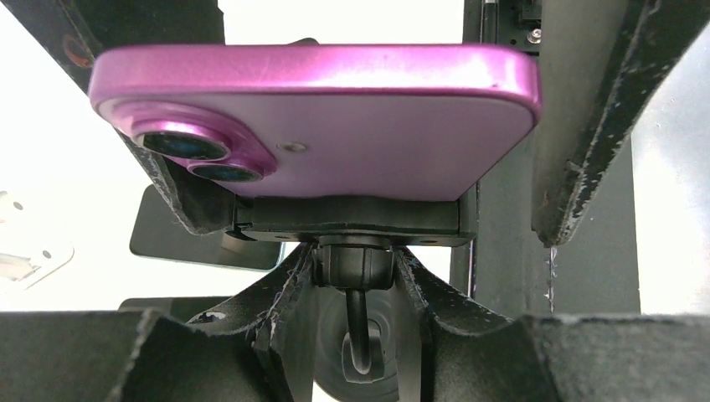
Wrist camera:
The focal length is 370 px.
The point at (x=486, y=223) is at a depth of 31 cm.
The nearer to the camera, of the point at (x=288, y=199) and the point at (x=568, y=181), is the point at (x=568, y=181).
The distance between the camera and the point at (x=79, y=43) comes out to 7 cm.
Taking depth into account, the point at (x=334, y=142) and the point at (x=568, y=181) are 5 cm apart.
